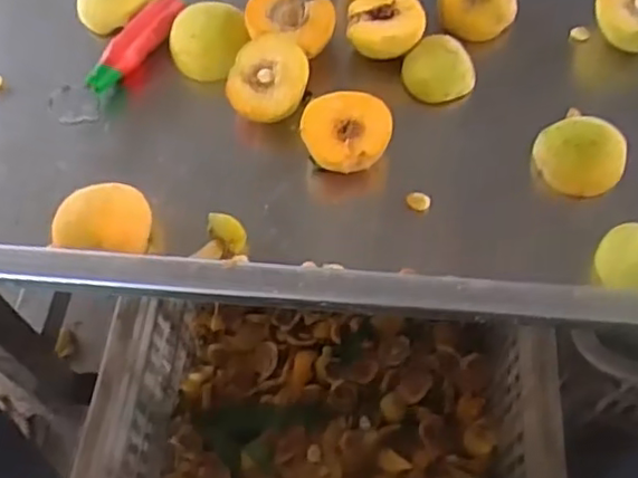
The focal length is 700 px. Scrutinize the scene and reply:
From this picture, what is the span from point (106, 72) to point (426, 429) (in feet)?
1.428

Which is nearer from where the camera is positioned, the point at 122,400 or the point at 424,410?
the point at 122,400

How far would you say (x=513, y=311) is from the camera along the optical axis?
1.281 ft

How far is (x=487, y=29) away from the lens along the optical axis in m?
0.534

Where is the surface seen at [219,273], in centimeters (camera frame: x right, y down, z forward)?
(-5.7, 2.0, 40.3)

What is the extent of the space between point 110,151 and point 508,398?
41.0cm

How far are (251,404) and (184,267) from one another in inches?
13.17

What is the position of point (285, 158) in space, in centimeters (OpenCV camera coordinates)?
(-2.4, -5.8, 50.0)

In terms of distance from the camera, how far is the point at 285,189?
49.4 cm

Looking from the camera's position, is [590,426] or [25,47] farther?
[590,426]

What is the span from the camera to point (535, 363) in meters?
0.565

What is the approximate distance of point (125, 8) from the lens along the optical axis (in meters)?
0.563

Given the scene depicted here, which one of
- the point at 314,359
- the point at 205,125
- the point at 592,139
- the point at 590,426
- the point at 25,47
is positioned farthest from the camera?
the point at 314,359

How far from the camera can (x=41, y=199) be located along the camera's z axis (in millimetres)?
499

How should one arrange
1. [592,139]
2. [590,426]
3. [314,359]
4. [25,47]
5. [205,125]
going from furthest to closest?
[314,359] > [590,426] > [25,47] > [205,125] > [592,139]

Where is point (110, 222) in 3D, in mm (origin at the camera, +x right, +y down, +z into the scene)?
(-131, -10, 444)

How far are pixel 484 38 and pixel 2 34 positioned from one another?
393 mm

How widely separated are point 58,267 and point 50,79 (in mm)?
218

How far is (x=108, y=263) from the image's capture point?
409mm

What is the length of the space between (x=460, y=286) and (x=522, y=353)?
9.41 inches

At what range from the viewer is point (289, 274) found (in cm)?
40.0

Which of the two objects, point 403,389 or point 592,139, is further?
point 403,389

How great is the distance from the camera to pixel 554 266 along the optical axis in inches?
17.86
